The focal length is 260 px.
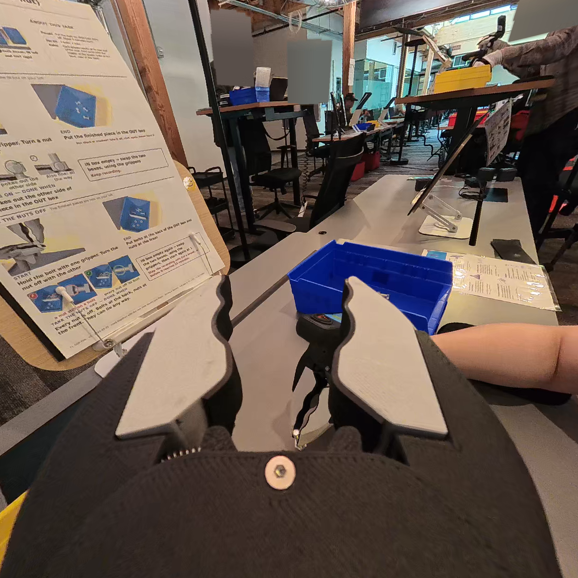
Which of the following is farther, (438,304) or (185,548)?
(438,304)

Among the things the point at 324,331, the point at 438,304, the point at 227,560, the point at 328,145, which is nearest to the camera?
the point at 227,560

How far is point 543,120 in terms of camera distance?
5.262 feet

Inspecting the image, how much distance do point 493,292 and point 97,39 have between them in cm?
87.9

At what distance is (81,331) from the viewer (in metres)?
0.342

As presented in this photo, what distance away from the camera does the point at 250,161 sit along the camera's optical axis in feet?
9.381

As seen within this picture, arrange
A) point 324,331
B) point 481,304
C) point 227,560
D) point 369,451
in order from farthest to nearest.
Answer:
point 481,304, point 324,331, point 369,451, point 227,560

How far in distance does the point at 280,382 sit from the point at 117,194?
1.290ft

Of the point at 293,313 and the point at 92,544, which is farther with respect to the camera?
the point at 293,313

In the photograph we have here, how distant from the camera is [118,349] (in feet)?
1.550

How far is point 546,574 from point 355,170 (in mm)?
5165

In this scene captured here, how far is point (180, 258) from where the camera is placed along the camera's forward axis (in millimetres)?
455

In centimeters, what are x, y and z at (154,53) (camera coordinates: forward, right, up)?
(237.1, -121.7, 212.9)

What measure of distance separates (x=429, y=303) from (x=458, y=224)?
62.4 cm

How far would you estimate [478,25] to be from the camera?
15.412 feet

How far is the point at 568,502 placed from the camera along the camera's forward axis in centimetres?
28.1

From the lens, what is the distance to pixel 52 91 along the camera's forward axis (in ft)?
1.111

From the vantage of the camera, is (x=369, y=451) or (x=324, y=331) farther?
(x=324, y=331)

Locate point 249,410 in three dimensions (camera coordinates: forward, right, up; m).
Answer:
(0.403, -0.063, -0.195)

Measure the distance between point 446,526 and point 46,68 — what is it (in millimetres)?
554

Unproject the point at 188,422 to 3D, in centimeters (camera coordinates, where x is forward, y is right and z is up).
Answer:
(6.3, -2.5, -3.3)

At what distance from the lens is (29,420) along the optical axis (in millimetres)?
420

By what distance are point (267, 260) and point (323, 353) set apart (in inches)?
21.35
